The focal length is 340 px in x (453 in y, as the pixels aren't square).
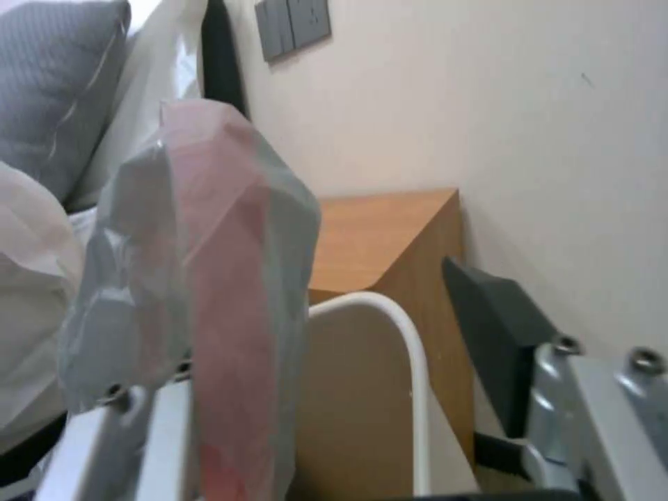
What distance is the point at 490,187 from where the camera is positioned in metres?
0.565

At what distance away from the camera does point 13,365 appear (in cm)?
41.2

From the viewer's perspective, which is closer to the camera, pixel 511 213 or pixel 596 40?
pixel 596 40

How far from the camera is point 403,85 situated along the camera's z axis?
59.6 cm

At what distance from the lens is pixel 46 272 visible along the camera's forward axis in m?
0.390

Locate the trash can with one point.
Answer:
(390, 314)

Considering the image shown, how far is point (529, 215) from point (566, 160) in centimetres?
7.9

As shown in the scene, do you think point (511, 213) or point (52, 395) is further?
point (511, 213)

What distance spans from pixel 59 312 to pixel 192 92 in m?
0.408

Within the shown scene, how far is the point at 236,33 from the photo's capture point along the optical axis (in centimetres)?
76.2

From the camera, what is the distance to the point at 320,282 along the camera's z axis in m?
0.370

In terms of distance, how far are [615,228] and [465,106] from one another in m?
0.254

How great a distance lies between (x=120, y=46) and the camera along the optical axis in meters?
0.630

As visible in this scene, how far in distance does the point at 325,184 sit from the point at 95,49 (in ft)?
1.508

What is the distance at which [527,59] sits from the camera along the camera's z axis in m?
0.489

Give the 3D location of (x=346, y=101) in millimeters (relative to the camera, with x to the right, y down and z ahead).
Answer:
(21, -224, 665)

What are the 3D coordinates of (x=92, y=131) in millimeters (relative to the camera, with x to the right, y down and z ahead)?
(-457, -172, 631)

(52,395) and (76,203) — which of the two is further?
(76,203)
